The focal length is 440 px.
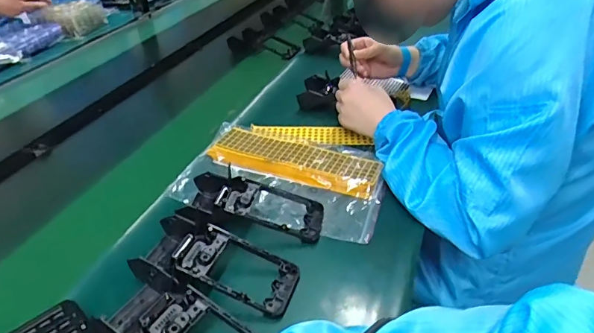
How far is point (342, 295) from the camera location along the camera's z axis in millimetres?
496

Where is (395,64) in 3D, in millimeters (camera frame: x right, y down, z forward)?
(185, -193, 835)

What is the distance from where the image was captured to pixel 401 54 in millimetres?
825

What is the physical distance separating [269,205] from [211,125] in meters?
0.27

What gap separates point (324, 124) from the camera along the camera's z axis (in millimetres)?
810

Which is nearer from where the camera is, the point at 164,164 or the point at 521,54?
the point at 521,54

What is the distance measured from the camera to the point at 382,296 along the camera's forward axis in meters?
0.47

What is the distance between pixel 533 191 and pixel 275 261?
1.034 feet

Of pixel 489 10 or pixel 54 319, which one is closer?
pixel 54 319

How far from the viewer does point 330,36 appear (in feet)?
3.49

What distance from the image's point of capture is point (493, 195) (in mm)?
517

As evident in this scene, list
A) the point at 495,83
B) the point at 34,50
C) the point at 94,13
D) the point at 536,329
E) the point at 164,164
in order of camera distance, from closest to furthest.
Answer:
the point at 536,329 < the point at 495,83 < the point at 164,164 < the point at 34,50 < the point at 94,13

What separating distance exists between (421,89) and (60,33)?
106.4cm

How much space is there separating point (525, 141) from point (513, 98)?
51mm

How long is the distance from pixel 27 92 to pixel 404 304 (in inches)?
45.62

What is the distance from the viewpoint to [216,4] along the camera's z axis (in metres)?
2.10

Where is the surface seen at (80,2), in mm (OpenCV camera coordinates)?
(-707, -538, 1446)

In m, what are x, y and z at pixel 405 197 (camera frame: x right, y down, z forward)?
(0.143, 0.041, 0.583)

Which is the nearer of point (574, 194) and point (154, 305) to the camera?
point (154, 305)

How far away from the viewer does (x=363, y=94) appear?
705 mm

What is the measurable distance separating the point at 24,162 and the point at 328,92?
551mm

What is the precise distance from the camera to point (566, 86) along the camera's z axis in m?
0.47

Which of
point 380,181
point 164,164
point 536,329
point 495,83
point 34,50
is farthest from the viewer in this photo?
point 34,50
